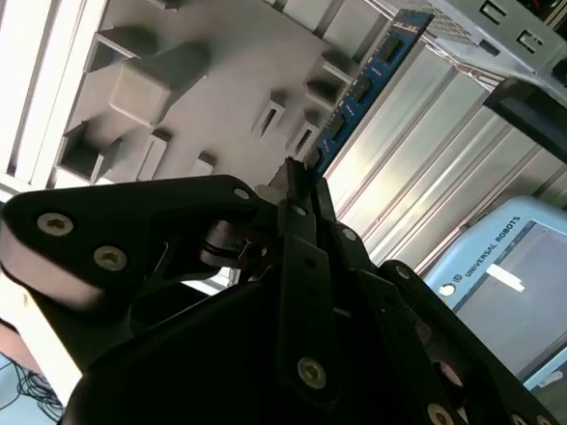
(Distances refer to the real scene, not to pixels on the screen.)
need distance point column 562, row 242 to point column 404, row 325
Answer:
0.396 m.
Tell me whether point column 384, row 102 is closer to the camera than point column 484, row 415.
Answer:
No.
Along the viewing direction, how far away is point column 308, row 298?
Answer:
0.084 m.
